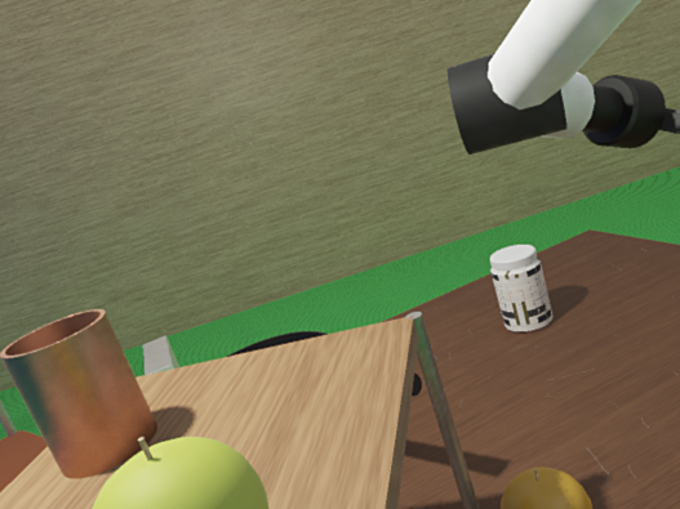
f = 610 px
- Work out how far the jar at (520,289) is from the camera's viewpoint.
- Roughly 87.1 centimetres.
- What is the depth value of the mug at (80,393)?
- Roughly 40.3 centimetres.
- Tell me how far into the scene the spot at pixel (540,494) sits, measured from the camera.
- Roughly 48.5 centimetres.
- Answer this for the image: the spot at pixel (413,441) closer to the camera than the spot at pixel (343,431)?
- No.
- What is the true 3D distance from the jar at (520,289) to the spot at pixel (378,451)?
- Roughly 58.8 centimetres.
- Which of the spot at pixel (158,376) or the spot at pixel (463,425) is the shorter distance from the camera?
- The spot at pixel (158,376).
